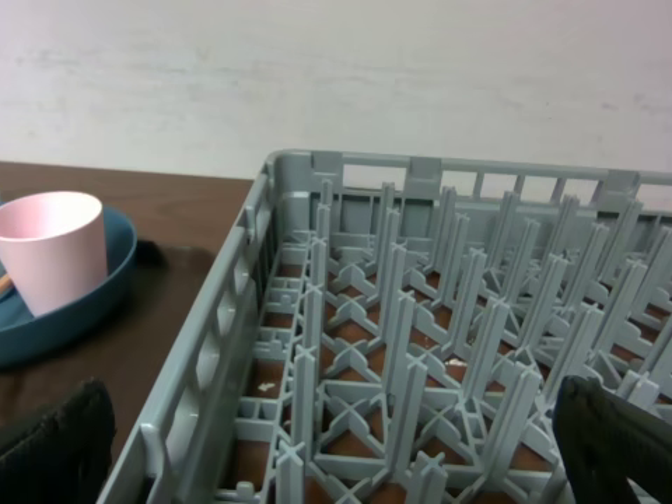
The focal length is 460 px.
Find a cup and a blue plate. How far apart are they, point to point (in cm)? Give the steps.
Cup: pixel (34, 254), depth ~ 30.3 cm
Blue plate: pixel (9, 336), depth ~ 28.3 cm
Gap in the image plane ~ 5.2 cm
Depth gap = 30.3 - 28.3 = 2.0 cm
Distance = sqrt(gap in the image plane**2 + depth gap**2) = sqrt(5.2**2 + 2.0**2) = 5.6 cm
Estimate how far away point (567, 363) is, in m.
0.282
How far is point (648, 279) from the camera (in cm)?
37.3
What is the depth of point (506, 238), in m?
0.419
